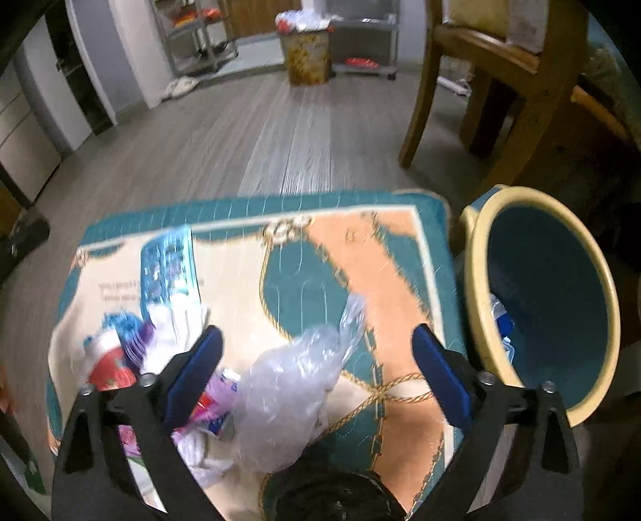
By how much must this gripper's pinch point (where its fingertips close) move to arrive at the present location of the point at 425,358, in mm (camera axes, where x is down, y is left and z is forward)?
(5, -46, -34)

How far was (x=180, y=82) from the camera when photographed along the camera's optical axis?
1114 millimetres

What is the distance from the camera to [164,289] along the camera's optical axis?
0.669ft

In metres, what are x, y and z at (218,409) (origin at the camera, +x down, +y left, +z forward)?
(0.105, 0.071, 0.143)

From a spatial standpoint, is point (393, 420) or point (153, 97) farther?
point (153, 97)

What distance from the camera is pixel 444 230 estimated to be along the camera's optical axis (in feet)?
0.72

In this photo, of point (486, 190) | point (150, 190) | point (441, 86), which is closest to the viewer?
point (486, 190)

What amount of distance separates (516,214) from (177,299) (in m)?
0.37

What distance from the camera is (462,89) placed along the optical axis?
34.57 inches

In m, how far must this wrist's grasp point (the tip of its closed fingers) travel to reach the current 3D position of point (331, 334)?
0.04

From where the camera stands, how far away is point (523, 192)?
0.654 ft

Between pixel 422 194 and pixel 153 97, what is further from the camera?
pixel 153 97

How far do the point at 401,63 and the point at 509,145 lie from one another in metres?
1.28

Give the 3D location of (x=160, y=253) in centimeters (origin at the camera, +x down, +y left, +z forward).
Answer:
(-1.0, 16.9, 22.5)

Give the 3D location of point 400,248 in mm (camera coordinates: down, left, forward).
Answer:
(-12, -73, 210)

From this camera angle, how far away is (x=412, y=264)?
0.661 ft

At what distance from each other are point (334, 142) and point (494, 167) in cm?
51.8

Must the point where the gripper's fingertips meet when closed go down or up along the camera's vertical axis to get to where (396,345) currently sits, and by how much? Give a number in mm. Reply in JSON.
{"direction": "down", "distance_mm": 26}

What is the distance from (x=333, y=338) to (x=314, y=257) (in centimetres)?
7.8

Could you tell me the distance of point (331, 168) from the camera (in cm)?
61.9

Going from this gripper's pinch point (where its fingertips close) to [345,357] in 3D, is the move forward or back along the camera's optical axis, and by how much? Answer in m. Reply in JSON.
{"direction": "forward", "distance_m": 0.038}

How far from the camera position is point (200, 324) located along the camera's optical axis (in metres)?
0.18

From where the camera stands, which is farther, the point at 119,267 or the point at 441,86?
the point at 441,86

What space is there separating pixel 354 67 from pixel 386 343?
1.29 m

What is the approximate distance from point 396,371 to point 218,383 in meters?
0.13

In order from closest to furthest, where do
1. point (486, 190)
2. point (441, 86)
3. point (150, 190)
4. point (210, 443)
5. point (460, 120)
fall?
point (210, 443) → point (486, 190) → point (150, 190) → point (460, 120) → point (441, 86)

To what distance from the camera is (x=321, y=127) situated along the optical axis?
729 mm
